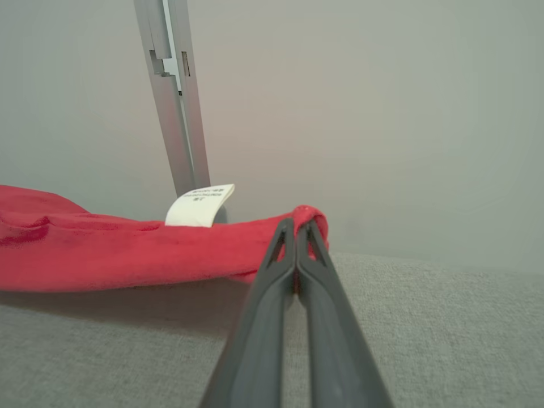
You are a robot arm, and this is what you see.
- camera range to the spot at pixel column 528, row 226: 46 cm
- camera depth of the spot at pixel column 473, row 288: 22 cm
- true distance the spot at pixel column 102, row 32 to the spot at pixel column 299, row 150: 36 cm
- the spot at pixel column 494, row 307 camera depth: 20 cm
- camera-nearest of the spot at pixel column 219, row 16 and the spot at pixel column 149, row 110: the spot at pixel column 219, row 16
